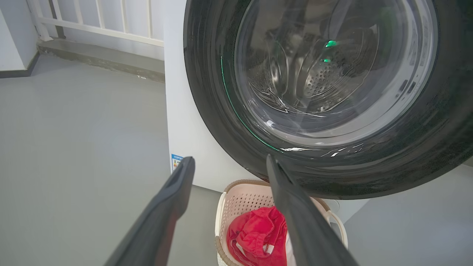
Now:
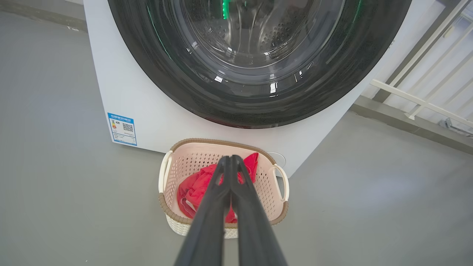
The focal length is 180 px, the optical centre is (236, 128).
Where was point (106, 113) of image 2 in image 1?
[170, 154]
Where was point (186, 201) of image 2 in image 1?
[236, 244]
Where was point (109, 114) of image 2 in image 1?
[173, 155]
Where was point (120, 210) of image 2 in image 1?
[176, 246]
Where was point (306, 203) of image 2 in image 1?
[365, 256]
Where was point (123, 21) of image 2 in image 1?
[195, 85]
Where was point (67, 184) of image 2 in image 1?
[133, 216]
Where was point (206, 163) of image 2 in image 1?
[254, 204]
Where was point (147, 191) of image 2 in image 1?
[200, 229]
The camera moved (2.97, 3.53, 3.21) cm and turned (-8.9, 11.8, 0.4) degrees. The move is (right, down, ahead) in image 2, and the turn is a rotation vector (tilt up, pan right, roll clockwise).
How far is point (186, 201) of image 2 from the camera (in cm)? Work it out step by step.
Same point in image 1: (236, 244)
Lens distortion: small
With the camera's turn undone = (236, 244) rotated by (8.9, -11.8, -0.4) degrees = (201, 210)
Shift in x = 201 - 186 = 15 px
Pixels from centre = 201 - 236 = -35 px
Depth = (focal length * move right - pixels from centre * move ahead) / shift = (180 * 2.97 - (-35) * 3.21) / 15 = (534.6 - (-112.35)) / 15 = 646.95 / 15 = 43.1 cm
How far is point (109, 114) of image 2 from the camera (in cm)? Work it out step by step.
Same point in image 1: (173, 155)
Lens distortion: small
With the camera's turn undone = (173, 155) rotated by (8.9, -11.8, -0.4) degrees = (129, 129)
Shift in x = 129 - 109 = 20 px
Pixels from centre = 129 - 236 = -107 px
Depth = (focal length * move right - pixels from centre * move ahead) / shift = (180 * 2.97 - (-107) * 3.21) / 20 = (534.6 - (-343.47)) / 20 = 878.07 / 20 = 43.9 cm
